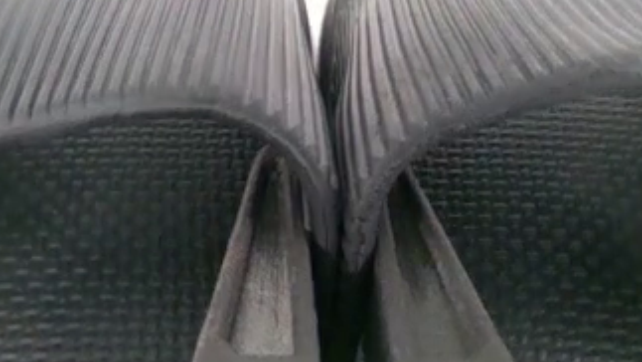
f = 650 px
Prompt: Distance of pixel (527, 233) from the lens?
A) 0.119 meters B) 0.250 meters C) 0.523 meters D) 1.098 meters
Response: A) 0.119 meters

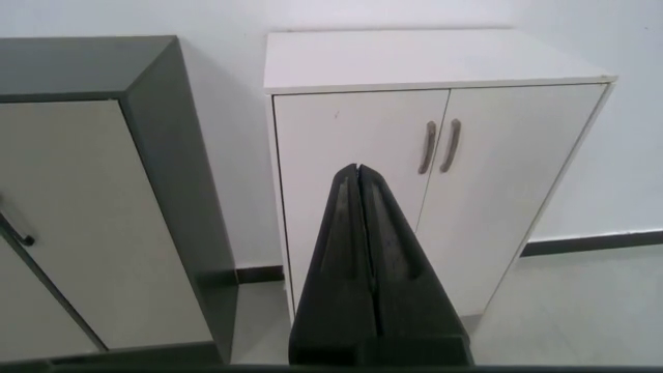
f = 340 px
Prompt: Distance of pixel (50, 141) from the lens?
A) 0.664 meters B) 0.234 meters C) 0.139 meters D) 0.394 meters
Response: D) 0.394 meters

